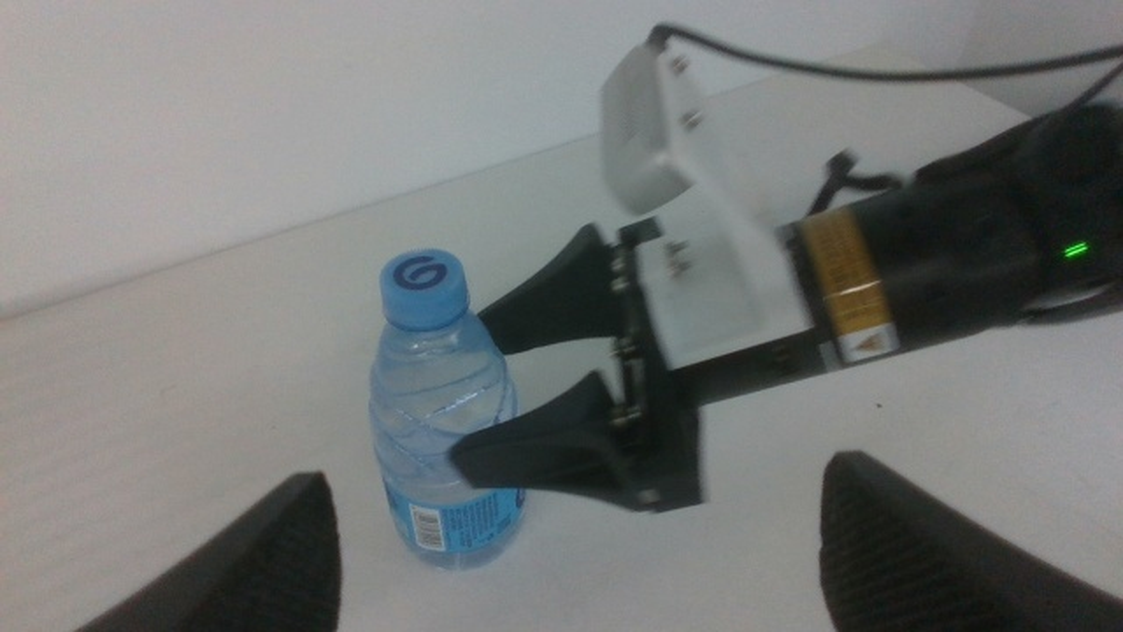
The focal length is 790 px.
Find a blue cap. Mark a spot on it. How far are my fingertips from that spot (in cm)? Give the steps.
Where the fingertips would meet: at (588, 522), depth ≈ 11.9 cm
Blue cap: at (423, 281), depth ≈ 29.3 cm
Ahead = object depth − fingertip depth = 29.3 − 11.9 = 17.4 cm
Right of the fingertips ≈ -5.5 cm
Down from the fingertips ≈ -4.4 cm
Total distance = √(ahead² + right² + down²) = √(17.4² + (-5.5)² + (-4.4)²) = 18.8 cm
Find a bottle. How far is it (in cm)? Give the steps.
Pixel: (443, 388)
Opposite edges: (370, 415), (517, 403)
Apparent size = √((517 − 370)² + (415 − 403)²) = 147 px
True size ≈ 6.0 cm
Depth = focal length × true size ÷ apparent size = 790 × 6.0 ÷ 147 = 32.2 cm
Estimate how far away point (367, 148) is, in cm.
60.1
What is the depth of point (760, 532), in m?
0.40
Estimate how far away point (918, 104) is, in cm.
71.4
